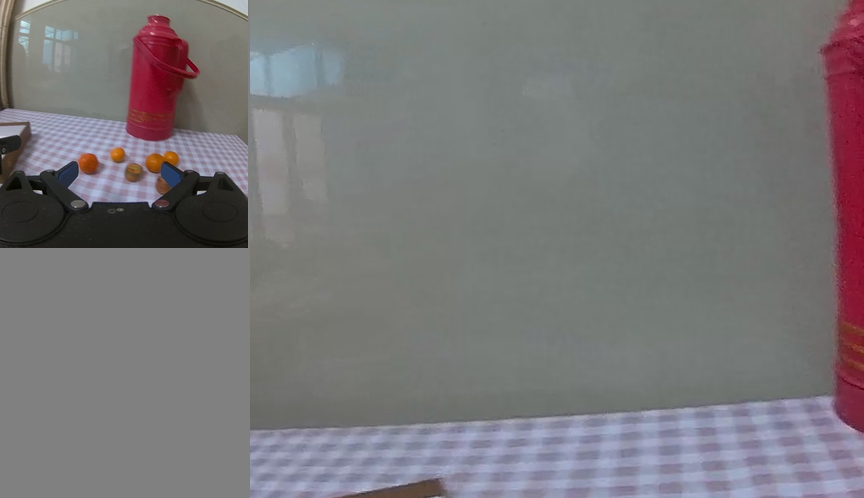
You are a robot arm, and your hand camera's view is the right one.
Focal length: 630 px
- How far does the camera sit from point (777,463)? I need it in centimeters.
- Maybe 38.6 cm.
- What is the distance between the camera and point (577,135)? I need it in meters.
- I'd estimate 0.546 m.
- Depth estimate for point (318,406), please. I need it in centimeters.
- About 61.4 cm from the camera.
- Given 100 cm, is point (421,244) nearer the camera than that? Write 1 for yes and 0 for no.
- 1
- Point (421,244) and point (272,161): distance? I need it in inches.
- Straight line: 7.5 in.
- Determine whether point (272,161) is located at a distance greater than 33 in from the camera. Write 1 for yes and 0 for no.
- 0
